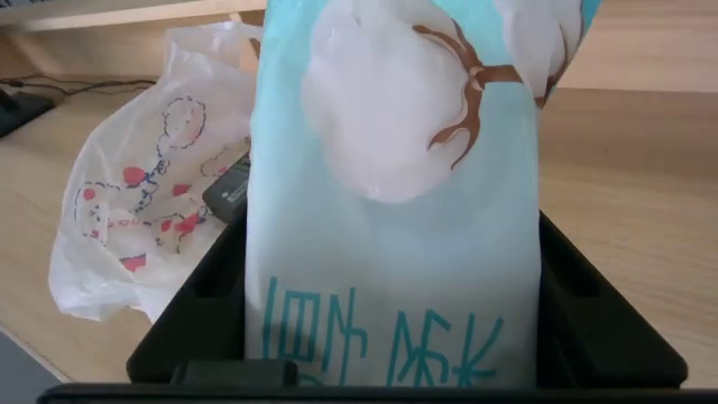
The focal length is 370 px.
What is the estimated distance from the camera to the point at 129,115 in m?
0.398

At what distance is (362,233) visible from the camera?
85 millimetres

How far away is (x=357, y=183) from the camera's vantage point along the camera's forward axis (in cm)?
8.6

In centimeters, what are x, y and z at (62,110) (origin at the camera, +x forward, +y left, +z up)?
(90.9, 73.7, 22.3)

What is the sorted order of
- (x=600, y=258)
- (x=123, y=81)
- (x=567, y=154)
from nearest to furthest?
(x=600, y=258), (x=567, y=154), (x=123, y=81)

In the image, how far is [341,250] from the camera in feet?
0.276

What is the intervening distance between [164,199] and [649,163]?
54.2 centimetres

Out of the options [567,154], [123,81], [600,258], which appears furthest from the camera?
[123,81]

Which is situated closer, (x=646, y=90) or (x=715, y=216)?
(x=715, y=216)

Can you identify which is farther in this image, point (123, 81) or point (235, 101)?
point (123, 81)

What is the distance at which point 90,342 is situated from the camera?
33.7cm

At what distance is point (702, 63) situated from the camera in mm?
367

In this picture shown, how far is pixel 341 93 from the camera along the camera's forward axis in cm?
8.8

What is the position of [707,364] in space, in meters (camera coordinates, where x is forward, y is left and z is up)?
(0.220, -0.211, -0.099)

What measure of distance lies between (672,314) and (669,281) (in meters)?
0.029

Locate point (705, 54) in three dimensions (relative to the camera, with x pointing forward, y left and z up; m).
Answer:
(0.362, -0.346, 0.145)

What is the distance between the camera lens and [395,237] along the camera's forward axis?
8.5 centimetres

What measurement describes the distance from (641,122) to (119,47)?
40.19 inches

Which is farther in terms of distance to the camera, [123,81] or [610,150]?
[123,81]

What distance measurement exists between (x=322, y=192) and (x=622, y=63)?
457 millimetres

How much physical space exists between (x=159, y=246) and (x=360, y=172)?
0.387 metres

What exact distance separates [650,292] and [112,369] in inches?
16.79

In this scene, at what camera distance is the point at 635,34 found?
37.6 cm
